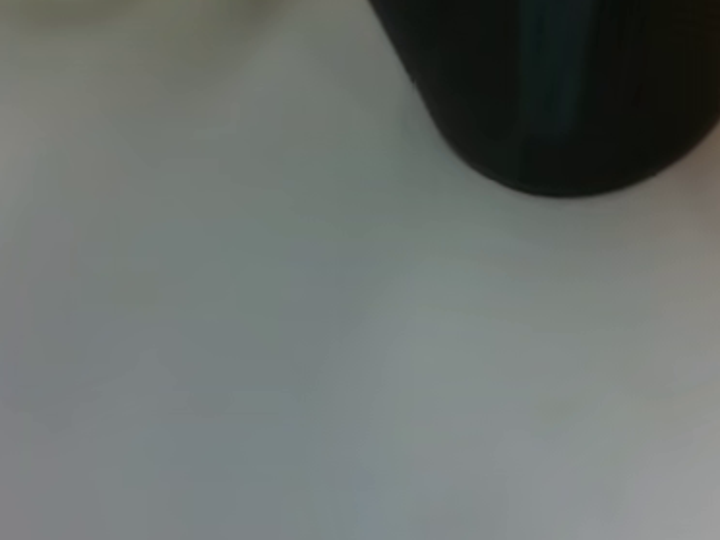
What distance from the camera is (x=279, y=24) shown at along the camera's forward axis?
0.32 meters

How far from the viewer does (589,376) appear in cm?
25.8

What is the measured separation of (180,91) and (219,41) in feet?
0.06

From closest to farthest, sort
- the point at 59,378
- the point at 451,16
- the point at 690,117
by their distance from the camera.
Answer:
the point at 451,16 → the point at 690,117 → the point at 59,378

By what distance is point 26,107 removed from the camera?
1.095ft

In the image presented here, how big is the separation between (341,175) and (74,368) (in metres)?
0.08

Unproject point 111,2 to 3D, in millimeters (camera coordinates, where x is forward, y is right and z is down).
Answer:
(336, -68, -74)

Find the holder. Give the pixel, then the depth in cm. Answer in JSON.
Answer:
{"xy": [568, 45], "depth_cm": 21.5}

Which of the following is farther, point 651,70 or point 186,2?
point 186,2

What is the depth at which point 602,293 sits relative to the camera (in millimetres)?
263

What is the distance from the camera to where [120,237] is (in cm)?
31.0

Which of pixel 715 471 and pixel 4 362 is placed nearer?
pixel 715 471

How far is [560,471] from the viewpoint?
25.3cm

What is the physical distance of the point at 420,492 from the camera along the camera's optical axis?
0.26m

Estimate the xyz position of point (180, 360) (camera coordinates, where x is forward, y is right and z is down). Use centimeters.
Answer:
(29.2, -4.4, 2.3)

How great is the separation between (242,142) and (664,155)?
0.357 ft

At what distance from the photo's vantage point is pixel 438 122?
0.891 feet

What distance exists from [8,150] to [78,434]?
86 millimetres
